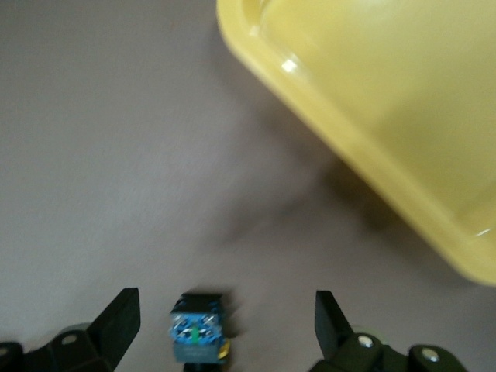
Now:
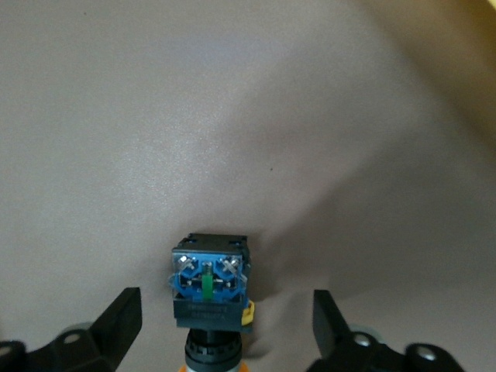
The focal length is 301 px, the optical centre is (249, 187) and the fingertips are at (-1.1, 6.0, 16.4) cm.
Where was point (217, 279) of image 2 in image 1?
[201, 330]
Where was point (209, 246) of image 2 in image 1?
[195, 307]
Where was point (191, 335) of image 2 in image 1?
[186, 367]
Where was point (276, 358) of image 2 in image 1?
out of view
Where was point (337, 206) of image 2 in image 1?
[283, 268]
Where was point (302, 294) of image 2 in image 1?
[263, 331]
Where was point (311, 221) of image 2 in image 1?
[266, 281]
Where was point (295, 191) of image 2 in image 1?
[253, 261]
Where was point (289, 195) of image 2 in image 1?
[249, 265]
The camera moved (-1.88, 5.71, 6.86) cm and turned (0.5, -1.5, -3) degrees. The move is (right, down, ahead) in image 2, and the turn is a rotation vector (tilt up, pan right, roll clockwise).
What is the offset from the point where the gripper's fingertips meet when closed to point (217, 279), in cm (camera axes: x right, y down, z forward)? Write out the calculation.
In image 1: (201, 330)
Lens distortion: small
Without the rotation = (201, 330) rotated by (-0.5, 1.5, 3) degrees = (201, 330)
Shift in y = 330 - 279 = 51 px
Pixels from centre = 330 - 187 = 143 px
Depth = (focal length * move down - pixels from centre * move ahead) / shift = (301 * 5.71 - 143 * 6.86) / 51 = (1718.71 - 980.98) / 51 = 737.73 / 51 = 14.5 cm
Right of the camera = (x - centre x) * depth / focal length = (217 - 249) * 14.5 / 301 = -1.5 cm
Down from the camera = (y - centre y) * depth / focal length = (279 - 187) * 14.5 / 301 = 4.4 cm
Offset = (right, down, depth) - fingertips = (-1.5, 4.4, 14.5) - (-1.1, 6.0, 16.4) = (-0.4, -1.6, -1.9) cm
Would the fingertips close on that exact spot? maybe
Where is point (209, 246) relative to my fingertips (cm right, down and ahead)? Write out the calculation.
In image 1: (195, 307)
Lens distortion: small
Without the rotation = (195, 307) rotated by (-0.5, 1.5, 3) degrees = (197, 307)
Shift in y = 307 - 246 = 61 px
Pixels from centre = 307 - 187 = 120 px
Depth = (focal length * move down - pixels from centre * move ahead) / shift = (301 * 5.71 - 120 * 6.86) / 61 = (1718.71 - 823.2) / 61 = 895.51 / 61 = 14.7 cm
Right of the camera = (x - centre x) * depth / focal length = (209 - 249) * 14.7 / 301 = -2.0 cm
Down from the camera = (y - centre y) * depth / focal length = (246 - 187) * 14.7 / 301 = 2.9 cm
Offset = (right, down, depth) - fingertips = (-2.0, 2.9, 14.7) - (-1.1, 6.0, 16.4) = (-0.9, -3.1, -1.7) cm
Would the fingertips close on that exact spot? no
